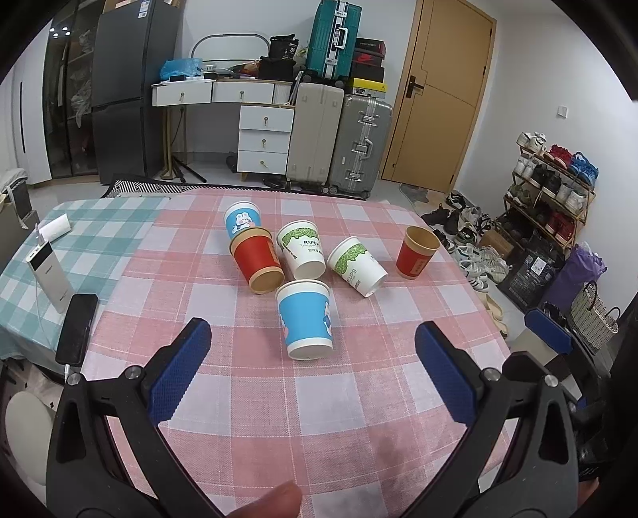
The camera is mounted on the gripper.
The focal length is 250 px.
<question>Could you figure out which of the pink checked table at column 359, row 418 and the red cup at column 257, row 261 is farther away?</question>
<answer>the red cup</answer>
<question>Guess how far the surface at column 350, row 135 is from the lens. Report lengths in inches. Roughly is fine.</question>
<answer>about 62 in</answer>
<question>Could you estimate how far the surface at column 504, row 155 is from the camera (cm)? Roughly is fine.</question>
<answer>about 167 cm</answer>
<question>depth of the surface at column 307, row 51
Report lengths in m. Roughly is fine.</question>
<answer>about 1.40 m</answer>
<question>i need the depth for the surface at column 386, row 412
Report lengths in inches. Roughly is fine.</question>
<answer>about 10 in</answer>
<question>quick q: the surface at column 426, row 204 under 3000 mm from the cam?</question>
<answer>yes</answer>
